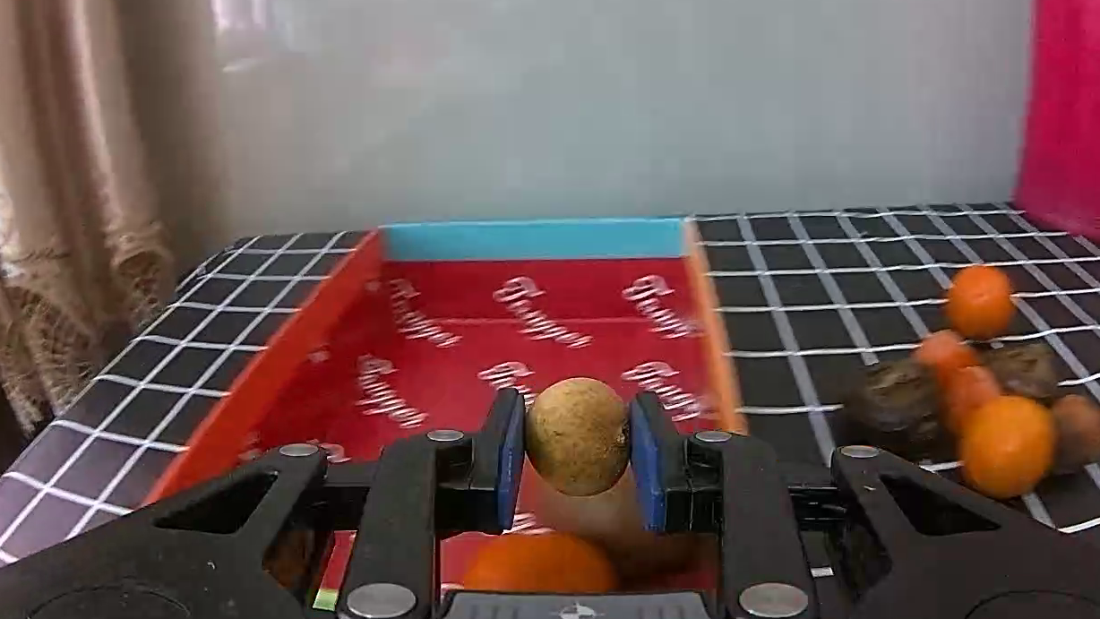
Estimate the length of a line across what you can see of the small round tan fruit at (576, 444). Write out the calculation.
Physical size ≈ 2.4 cm
Edge pixels: (576, 378), (576, 495)
Size in pixels = 495 - 378 = 117 px
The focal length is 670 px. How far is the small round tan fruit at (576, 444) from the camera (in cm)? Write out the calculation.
Depth = focal length · physical size / size in pixels = 670 · 2.4 / 117 = 13.7 cm
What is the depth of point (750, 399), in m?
0.298
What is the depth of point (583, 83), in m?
0.527
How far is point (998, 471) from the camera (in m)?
0.205
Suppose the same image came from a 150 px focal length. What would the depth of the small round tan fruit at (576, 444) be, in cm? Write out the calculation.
Depth = focal length · physical size / size in pixels = 150 · 2.4 / 117 = 3.1 cm
